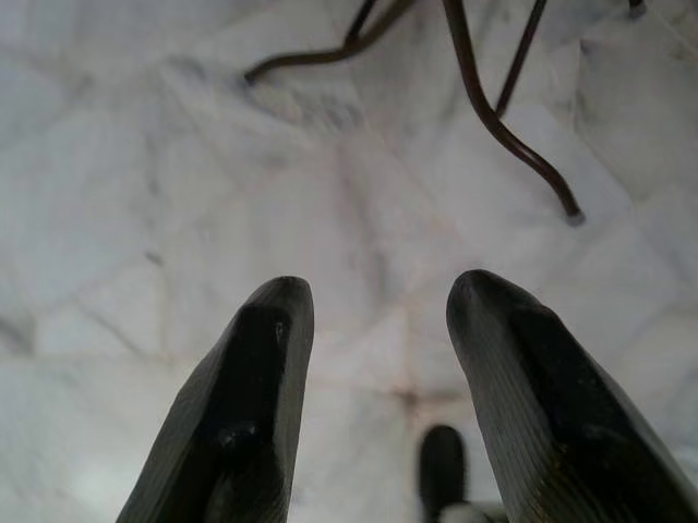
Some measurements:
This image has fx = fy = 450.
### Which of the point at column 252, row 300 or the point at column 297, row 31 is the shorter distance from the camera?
The point at column 252, row 300.

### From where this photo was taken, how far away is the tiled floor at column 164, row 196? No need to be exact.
0.80 metres.

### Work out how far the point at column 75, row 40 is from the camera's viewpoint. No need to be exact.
0.87 metres.

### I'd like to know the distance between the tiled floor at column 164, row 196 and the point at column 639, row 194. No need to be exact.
0.87 metres.

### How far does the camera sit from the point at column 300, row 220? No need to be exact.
0.78 metres.

